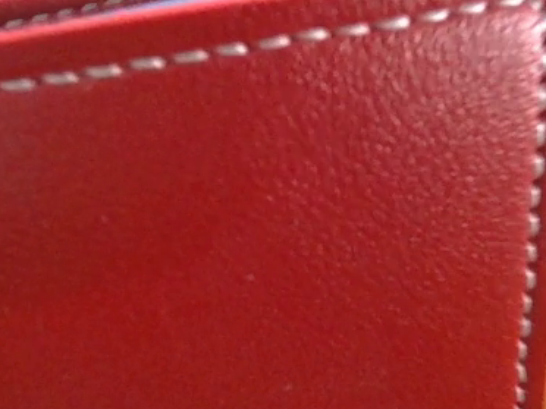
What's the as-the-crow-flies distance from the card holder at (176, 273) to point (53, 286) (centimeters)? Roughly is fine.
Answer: 1
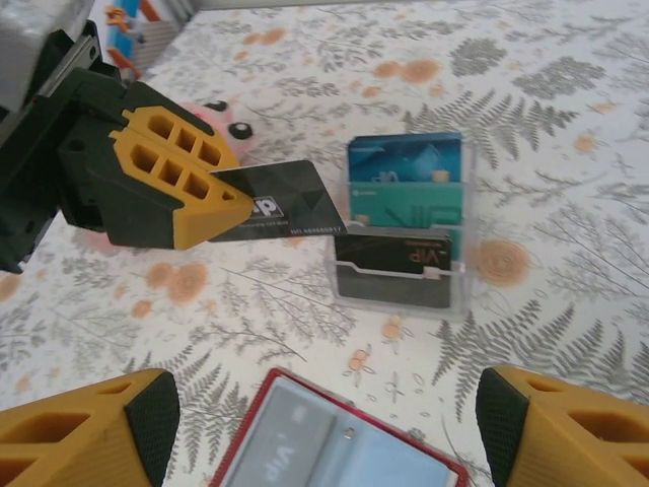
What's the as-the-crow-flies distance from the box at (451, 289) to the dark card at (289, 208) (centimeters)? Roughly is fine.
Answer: 15
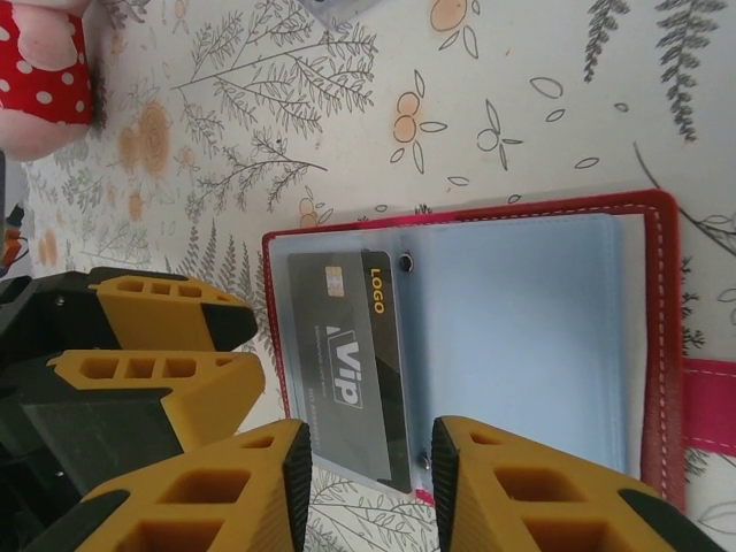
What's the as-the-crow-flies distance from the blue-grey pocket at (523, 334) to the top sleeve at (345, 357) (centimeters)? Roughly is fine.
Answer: 7
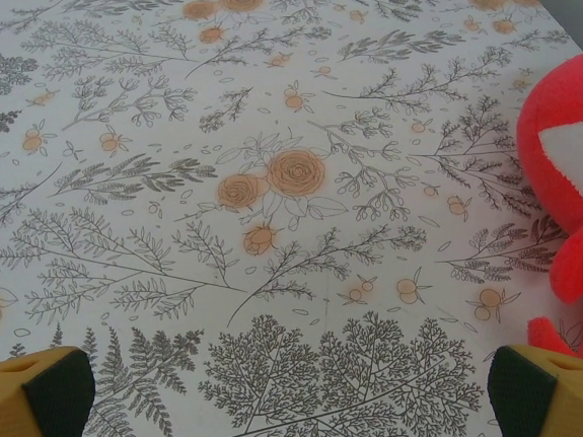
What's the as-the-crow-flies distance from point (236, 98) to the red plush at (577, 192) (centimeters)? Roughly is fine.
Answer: 23
